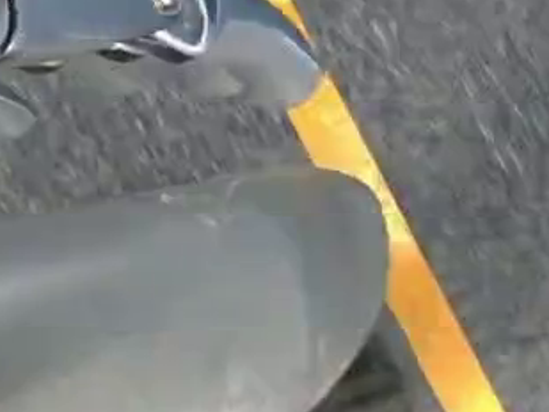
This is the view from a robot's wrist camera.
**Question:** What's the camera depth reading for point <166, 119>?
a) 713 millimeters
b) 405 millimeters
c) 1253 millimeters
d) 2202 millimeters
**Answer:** a) 713 millimeters

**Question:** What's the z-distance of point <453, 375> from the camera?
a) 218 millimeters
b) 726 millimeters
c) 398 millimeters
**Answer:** b) 726 millimeters

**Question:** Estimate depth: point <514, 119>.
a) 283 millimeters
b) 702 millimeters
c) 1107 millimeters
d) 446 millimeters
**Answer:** b) 702 millimeters

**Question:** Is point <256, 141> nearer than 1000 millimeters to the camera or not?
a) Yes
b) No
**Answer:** a) Yes

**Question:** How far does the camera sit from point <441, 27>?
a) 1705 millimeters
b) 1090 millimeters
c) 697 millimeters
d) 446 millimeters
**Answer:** c) 697 millimeters

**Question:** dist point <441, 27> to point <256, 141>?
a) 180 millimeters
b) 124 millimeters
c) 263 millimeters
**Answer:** a) 180 millimeters

